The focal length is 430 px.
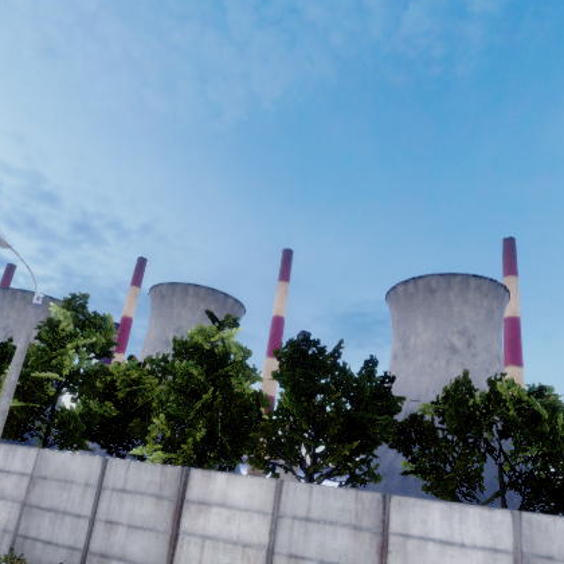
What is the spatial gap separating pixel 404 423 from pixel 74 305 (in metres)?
17.6

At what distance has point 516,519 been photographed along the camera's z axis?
9.31 metres

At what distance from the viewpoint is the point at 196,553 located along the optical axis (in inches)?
449

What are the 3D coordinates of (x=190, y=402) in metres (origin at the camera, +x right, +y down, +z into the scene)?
(-3.80, 5.14, 17.38)

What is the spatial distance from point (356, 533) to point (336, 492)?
3.74ft

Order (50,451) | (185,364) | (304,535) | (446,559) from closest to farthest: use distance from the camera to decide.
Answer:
1. (446,559)
2. (304,535)
3. (50,451)
4. (185,364)

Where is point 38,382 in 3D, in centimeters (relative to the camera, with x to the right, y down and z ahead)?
(-1115, 479, 1954)

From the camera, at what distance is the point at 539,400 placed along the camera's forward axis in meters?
13.0

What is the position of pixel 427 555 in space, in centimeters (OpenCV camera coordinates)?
(357, 675, 958)

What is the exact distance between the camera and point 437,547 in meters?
9.60

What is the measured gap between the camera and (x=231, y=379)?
1784 cm

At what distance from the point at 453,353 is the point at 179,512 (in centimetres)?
7226

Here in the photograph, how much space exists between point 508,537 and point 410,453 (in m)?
6.79

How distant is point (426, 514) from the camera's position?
9989 millimetres

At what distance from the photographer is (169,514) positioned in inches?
476

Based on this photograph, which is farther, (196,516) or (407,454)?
(407,454)

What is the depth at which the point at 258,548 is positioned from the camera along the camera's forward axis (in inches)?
430

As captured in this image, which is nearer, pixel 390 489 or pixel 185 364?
pixel 185 364

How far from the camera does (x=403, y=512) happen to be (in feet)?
33.4

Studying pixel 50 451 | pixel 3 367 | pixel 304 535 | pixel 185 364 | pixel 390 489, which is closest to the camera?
pixel 304 535

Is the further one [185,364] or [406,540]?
[185,364]

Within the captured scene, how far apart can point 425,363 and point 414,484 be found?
22.2 metres

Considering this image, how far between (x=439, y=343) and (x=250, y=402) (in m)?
67.9
